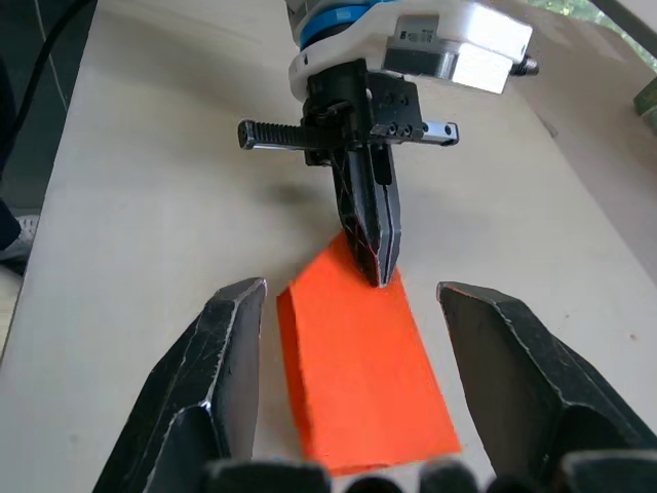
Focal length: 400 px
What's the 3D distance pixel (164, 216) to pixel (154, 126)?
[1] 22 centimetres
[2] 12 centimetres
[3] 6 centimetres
[3] 6 centimetres
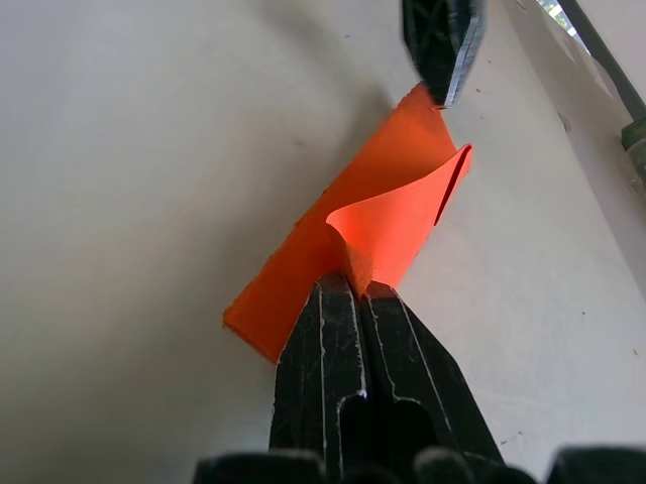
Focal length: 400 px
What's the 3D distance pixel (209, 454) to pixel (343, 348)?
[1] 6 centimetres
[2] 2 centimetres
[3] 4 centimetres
[3] 4 centimetres
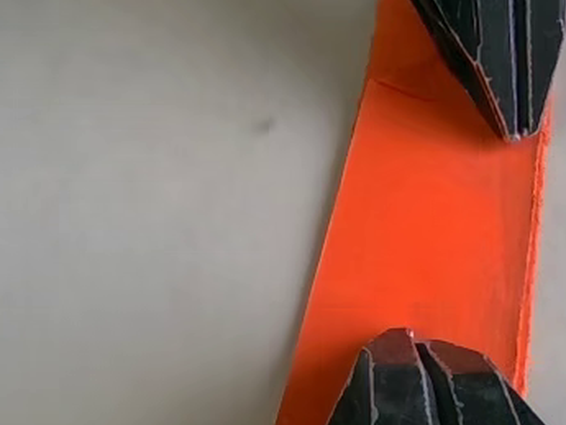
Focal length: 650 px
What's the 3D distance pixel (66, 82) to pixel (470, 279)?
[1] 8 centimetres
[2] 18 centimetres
[1] 8 centimetres
